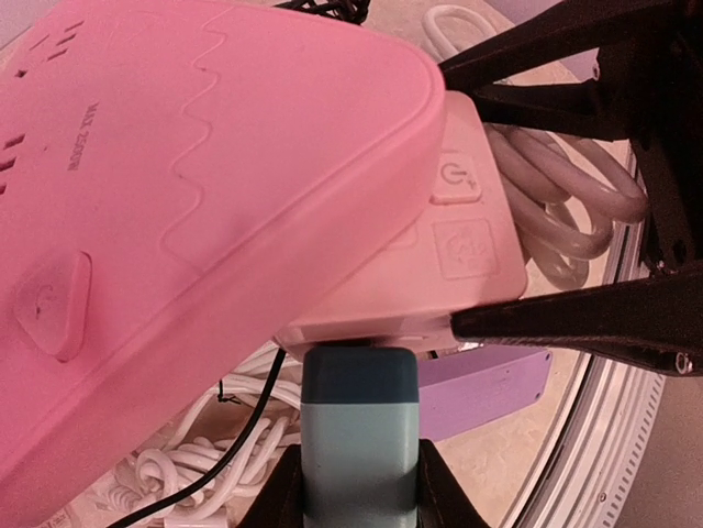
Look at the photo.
<question>How far from the camera would you say the point at x=439, y=189 is? Roughly is fine.</question>
<answer>Looks like 8 cm.</answer>
<question>What distance separates the point at x=549, y=218 from the camera? Roughly is fine.</question>
<answer>About 10 cm.</answer>
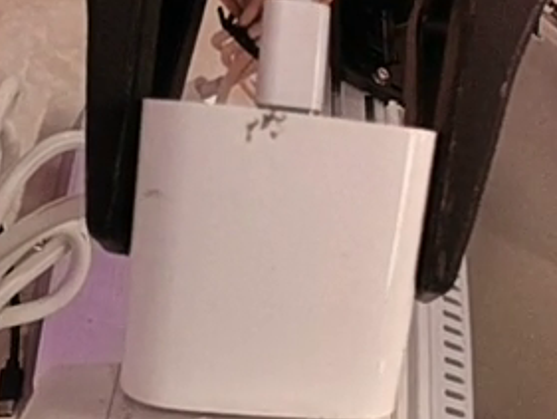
<question>How far from the camera would you say the point at x=421, y=138 is? Roughly is fine.</question>
<answer>Looks like 9 cm.</answer>
<question>What distance separates the point at x=330, y=316 from the camera? Roughly is fine.</question>
<answer>About 9 cm.</answer>
